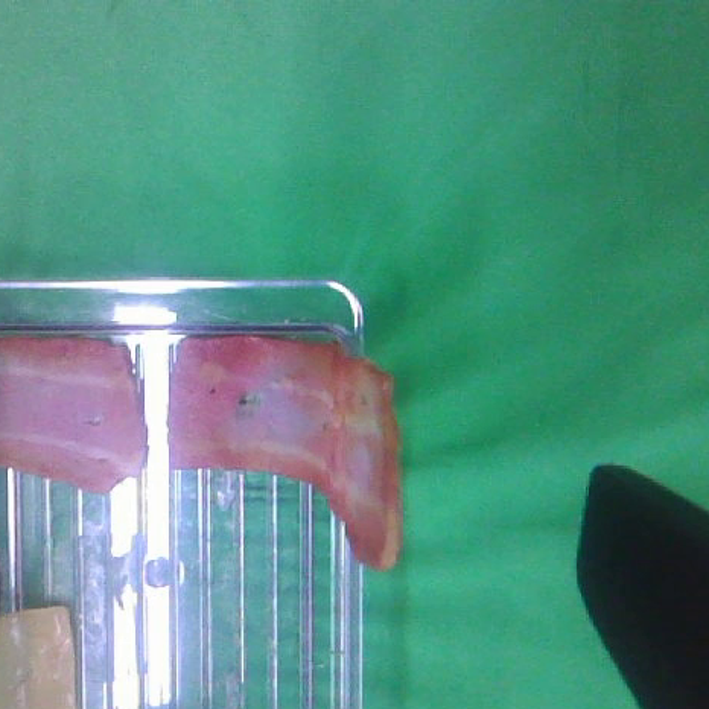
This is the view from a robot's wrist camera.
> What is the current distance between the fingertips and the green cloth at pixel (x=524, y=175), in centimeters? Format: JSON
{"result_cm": 16.2}
